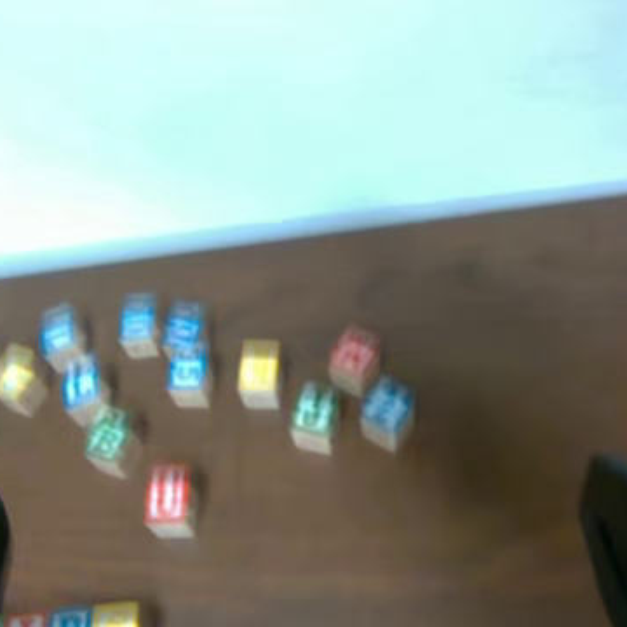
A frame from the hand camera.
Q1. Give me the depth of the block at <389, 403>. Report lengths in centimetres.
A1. 42.1 cm

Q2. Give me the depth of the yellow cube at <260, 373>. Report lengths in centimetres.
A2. 45.7 cm

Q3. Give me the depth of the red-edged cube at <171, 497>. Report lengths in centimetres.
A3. 40.3 cm

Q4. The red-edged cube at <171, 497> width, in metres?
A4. 0.034 m

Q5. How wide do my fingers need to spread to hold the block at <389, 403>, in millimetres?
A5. 38 mm

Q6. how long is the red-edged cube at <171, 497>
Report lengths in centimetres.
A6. 5.1 cm

